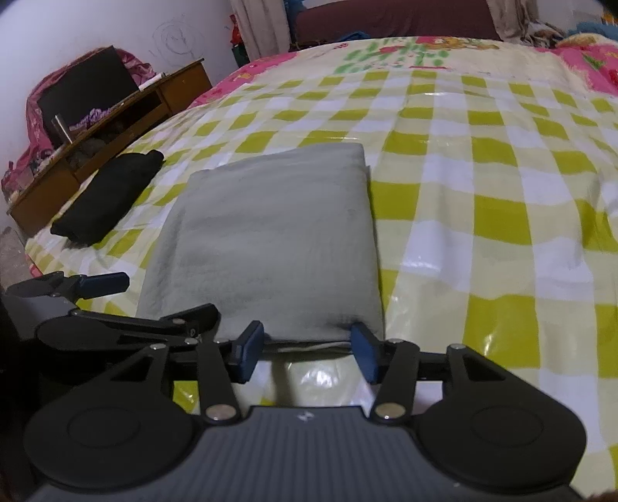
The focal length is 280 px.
Distance from camera: which is greater, the wooden desk at pixel <115, 128> or the point at pixel <270, 239>?

The wooden desk.

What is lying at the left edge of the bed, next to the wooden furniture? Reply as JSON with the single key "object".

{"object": "folded black cloth"}

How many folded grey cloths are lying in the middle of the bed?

There is one folded grey cloth in the middle of the bed.

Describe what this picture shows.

A black gripper with blue-tipped fingers is at the near edge of a folded grey cloth on a bed with a yellow-green and white checked sheet, with a black cloth and wooden furniture off to the left.

